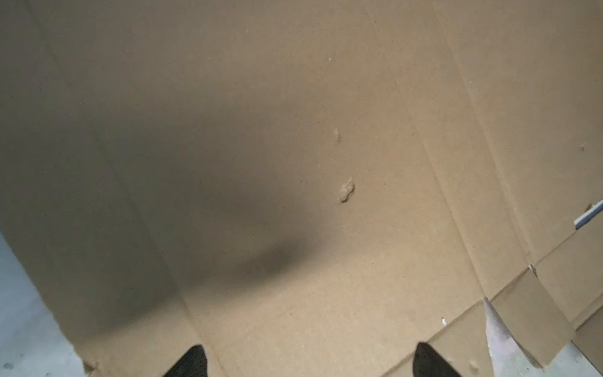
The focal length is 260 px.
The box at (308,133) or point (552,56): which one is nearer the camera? The box at (308,133).
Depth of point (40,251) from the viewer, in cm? Around 12.1 cm.
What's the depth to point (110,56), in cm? Around 13.5 cm.
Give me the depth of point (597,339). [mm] Around 188 mm.
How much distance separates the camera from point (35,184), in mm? Around 123 mm.
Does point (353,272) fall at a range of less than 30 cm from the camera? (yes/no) Yes.
